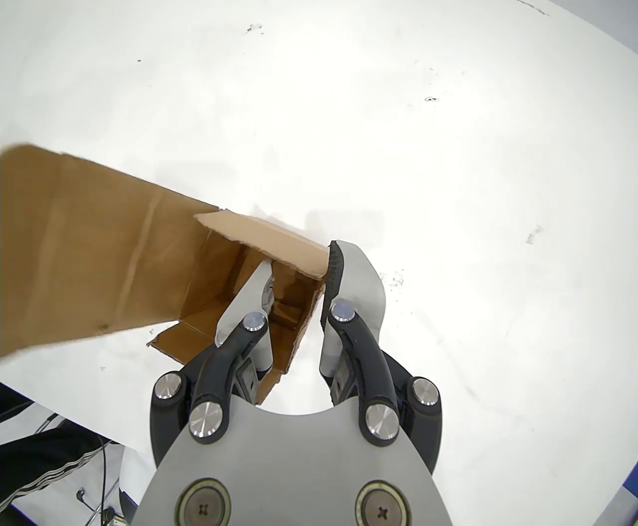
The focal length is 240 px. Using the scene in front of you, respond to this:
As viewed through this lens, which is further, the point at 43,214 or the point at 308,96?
the point at 308,96

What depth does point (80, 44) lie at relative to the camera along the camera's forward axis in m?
0.22

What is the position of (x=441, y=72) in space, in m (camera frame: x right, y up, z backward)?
(0.134, 0.175, -0.198)

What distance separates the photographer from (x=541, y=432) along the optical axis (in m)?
0.23

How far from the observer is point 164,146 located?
22.7 cm

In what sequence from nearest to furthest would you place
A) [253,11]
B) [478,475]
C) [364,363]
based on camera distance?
[364,363]
[253,11]
[478,475]

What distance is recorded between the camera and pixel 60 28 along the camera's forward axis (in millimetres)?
219

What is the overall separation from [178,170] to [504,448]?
0.45m

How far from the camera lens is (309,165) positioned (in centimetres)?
21.9

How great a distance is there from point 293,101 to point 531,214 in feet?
0.82

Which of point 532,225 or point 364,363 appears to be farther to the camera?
point 532,225

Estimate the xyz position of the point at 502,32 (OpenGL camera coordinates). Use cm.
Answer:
(19.5, 21.7, -18.6)

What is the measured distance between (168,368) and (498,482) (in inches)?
15.23

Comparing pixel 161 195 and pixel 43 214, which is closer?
pixel 43 214

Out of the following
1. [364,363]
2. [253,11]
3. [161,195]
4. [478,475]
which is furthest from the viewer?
[478,475]

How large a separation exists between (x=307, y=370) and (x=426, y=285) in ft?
0.47

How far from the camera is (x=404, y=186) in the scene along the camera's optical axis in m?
0.21

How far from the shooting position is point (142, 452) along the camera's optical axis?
270 mm

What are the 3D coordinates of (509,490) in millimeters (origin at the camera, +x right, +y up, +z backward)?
(247, -256, -238)

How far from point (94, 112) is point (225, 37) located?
0.482 ft

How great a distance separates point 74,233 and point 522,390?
37.4 cm

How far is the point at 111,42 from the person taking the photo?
0.22m

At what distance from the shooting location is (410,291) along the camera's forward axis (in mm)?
225
